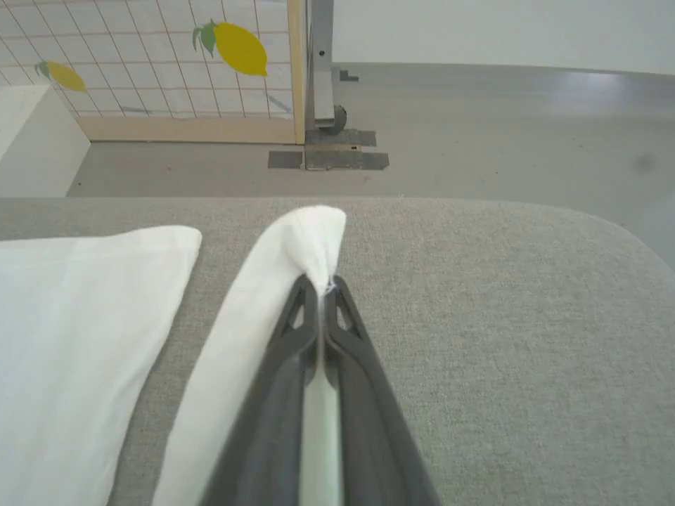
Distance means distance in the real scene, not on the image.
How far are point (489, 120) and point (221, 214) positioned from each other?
2.645 feet

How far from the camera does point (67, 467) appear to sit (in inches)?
4.98

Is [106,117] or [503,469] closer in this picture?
[503,469]

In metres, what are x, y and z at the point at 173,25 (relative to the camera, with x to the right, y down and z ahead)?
(-0.261, -0.365, 0.529)

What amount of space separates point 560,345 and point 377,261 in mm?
99

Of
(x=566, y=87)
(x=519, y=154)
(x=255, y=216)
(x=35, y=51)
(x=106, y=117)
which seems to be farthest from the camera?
(x=566, y=87)

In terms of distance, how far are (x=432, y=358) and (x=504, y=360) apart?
0.035 metres

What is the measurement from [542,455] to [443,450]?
4.3cm

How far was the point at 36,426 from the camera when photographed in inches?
5.22

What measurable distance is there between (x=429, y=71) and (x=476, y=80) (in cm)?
12.4

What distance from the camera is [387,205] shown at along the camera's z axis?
0.784 ft

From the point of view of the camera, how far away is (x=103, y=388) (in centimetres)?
14.4

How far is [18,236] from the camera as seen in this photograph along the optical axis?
18.9 cm

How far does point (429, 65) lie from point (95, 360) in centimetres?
87.2

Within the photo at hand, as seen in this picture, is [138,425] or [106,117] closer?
[138,425]

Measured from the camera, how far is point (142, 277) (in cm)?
17.4

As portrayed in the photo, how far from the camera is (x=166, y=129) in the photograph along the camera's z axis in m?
0.705

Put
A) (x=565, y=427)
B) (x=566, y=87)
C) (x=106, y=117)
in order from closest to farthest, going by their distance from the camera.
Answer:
(x=565, y=427) < (x=106, y=117) < (x=566, y=87)

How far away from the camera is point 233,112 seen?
26.52 inches

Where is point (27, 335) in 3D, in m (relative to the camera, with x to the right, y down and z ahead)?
(-0.149, 0.040, 0.153)

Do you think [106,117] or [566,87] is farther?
[566,87]

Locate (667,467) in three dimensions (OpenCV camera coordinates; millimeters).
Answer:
(146, 95, 157)

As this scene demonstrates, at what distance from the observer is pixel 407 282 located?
0.192m
